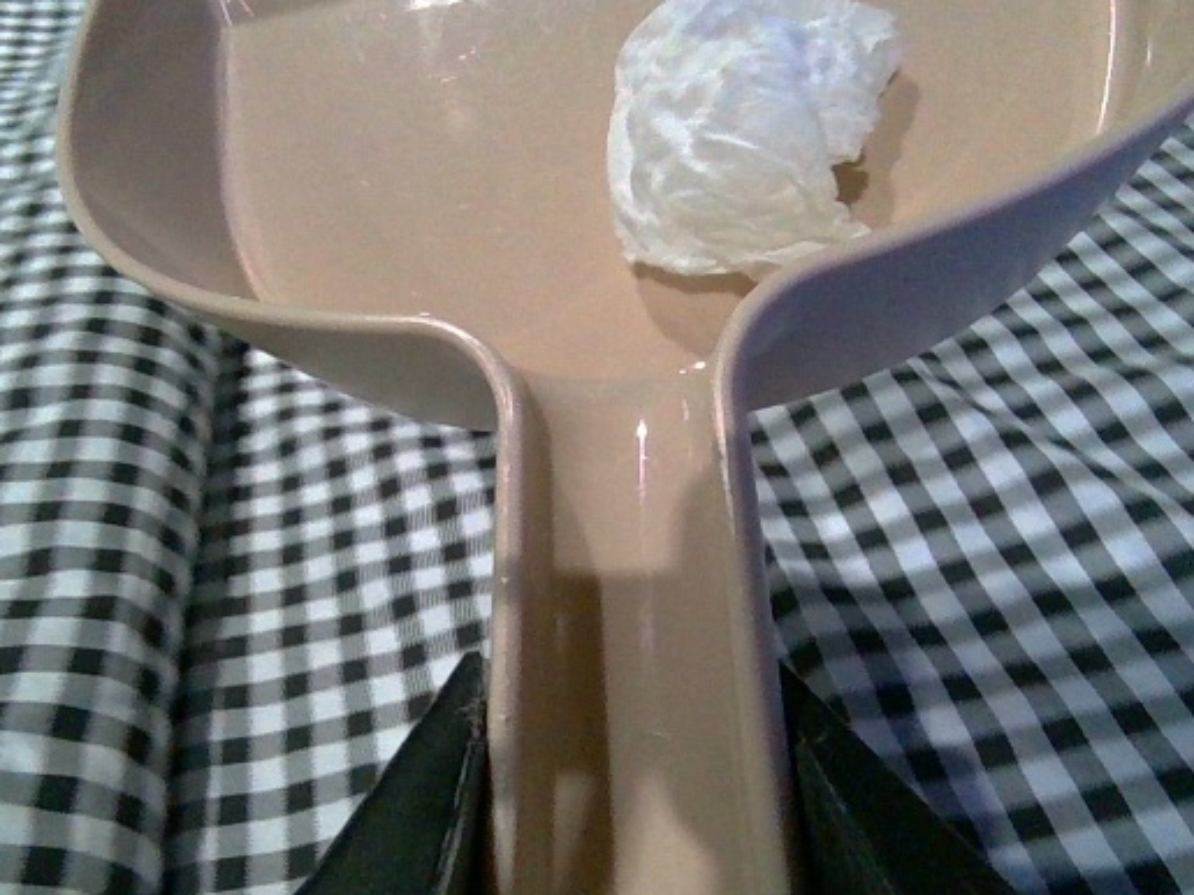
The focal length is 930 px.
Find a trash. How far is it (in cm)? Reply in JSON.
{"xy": [745, 119], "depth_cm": 14.9}
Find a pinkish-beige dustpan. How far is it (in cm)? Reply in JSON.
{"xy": [423, 175], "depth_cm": 20.1}
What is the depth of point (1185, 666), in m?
0.26
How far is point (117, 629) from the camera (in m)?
0.28
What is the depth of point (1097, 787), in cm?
24.5
